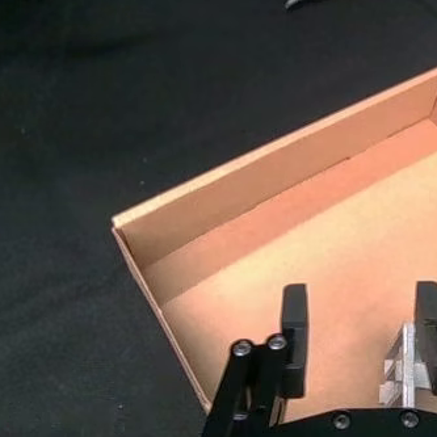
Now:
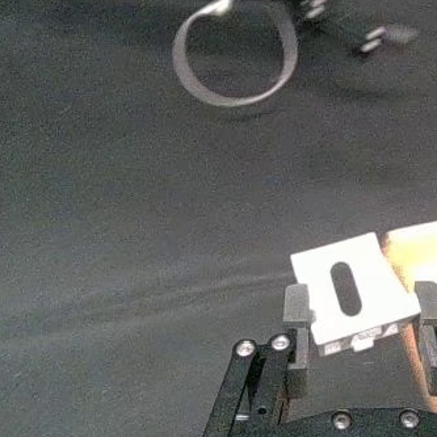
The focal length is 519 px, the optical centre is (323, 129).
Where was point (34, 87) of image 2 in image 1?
out of view
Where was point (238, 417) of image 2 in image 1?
on the gripper
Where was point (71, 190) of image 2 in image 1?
out of view
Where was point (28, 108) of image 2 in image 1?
out of view
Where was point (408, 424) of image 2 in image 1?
on the gripper
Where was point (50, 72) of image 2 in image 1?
out of view
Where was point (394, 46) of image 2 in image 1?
out of view
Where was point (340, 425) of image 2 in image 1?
on the gripper
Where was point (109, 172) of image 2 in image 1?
out of view
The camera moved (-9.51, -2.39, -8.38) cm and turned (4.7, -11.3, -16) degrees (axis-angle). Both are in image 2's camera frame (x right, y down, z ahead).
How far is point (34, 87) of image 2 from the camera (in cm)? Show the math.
In image 1: out of view, so can't triangulate
Depth: about 39.1 cm
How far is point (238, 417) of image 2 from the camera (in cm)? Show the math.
In image 1: it moves with the camera, so can't triangulate
Depth: about 11.3 cm
